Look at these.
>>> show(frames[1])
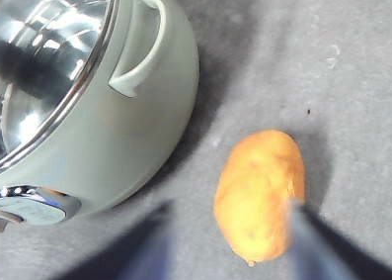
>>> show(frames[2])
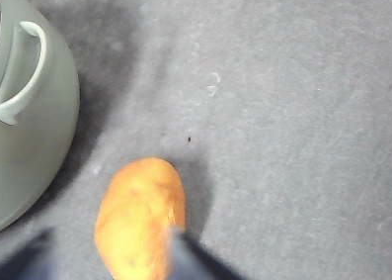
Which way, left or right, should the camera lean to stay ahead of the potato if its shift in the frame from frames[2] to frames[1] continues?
Right

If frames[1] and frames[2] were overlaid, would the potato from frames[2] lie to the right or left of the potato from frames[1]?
Left

